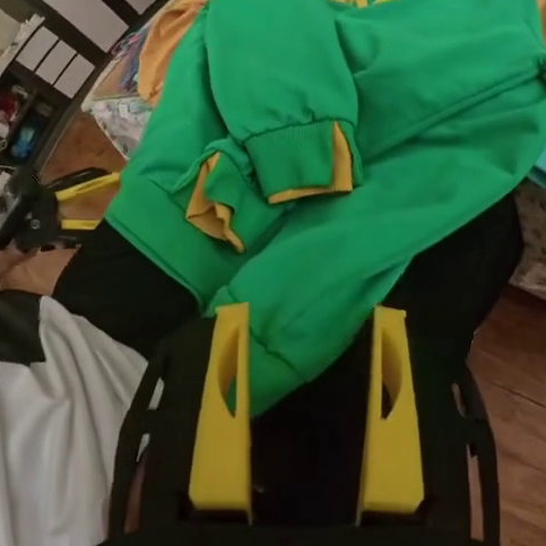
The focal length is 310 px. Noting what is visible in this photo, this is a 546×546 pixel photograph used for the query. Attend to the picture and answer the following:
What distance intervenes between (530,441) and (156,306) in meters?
0.802

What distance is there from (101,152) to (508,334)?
7.168 feet

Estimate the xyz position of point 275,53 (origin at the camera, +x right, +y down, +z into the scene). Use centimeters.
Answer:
(-0.1, -21.1, 26.6)

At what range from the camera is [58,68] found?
6.525ft

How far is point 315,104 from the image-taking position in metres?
0.248

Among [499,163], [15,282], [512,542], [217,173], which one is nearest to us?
[499,163]

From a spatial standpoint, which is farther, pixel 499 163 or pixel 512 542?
pixel 512 542

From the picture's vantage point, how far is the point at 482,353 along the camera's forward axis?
2.029ft

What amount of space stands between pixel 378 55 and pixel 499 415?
2.415 feet

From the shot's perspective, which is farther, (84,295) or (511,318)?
(511,318)

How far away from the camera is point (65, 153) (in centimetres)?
209.3

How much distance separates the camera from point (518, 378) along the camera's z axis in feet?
1.840

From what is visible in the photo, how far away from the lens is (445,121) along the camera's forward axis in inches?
8.86

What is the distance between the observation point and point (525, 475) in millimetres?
474

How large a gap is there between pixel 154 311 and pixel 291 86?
229 millimetres

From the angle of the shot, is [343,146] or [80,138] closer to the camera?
[343,146]

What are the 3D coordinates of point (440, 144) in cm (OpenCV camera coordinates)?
(13.8, -11.2, 23.3)

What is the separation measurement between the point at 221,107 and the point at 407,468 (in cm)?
31.1

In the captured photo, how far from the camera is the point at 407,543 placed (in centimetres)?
3.8

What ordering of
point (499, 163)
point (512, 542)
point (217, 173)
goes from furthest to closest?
point (512, 542), point (217, 173), point (499, 163)

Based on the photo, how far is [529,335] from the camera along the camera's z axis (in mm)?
578

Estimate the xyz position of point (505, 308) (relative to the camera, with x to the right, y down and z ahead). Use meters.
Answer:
(0.555, 0.071, 0.624)

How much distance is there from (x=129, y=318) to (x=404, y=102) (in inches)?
11.89
